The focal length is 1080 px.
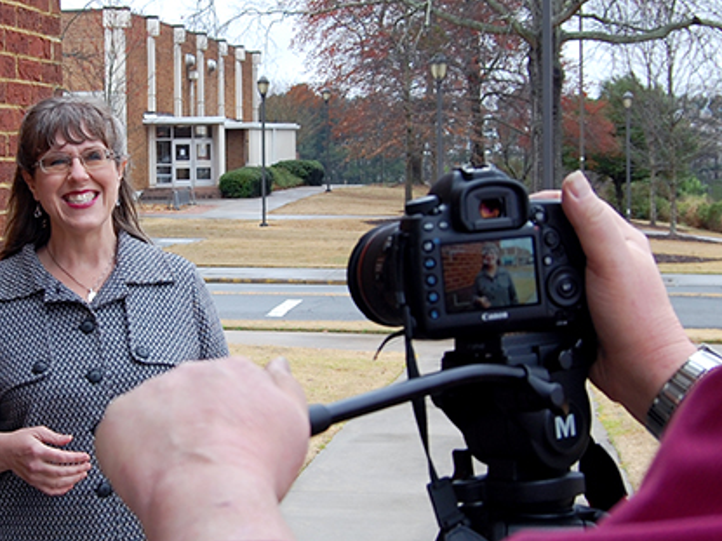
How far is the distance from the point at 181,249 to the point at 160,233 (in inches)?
181

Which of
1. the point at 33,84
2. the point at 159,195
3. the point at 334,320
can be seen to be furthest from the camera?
the point at 159,195

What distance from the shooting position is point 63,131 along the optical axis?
3015mm

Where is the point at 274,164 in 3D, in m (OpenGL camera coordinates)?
(-4.66, 5.70, -58.35)

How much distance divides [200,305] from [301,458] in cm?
218

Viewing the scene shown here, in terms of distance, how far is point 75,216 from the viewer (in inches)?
118

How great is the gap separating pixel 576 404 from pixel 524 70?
30093 mm

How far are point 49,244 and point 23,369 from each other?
1.48ft

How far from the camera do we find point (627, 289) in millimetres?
1367

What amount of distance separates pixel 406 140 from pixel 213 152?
17265mm

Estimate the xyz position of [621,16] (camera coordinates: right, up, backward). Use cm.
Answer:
(464, 452, -1916)

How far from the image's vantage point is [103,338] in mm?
2845

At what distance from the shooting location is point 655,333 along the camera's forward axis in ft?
4.46

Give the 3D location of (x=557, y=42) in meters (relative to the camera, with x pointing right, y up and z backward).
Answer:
(3.57, 4.14, -19.58)

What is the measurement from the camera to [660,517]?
619 millimetres

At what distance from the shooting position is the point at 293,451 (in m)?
0.90

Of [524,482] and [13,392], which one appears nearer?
[524,482]

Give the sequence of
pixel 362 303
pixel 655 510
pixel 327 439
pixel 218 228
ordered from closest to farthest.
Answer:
pixel 655 510
pixel 362 303
pixel 327 439
pixel 218 228

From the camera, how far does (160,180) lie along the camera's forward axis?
50.0m

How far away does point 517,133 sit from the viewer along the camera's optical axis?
34267mm

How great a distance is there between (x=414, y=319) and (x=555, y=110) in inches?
771

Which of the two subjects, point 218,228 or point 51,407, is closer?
point 51,407
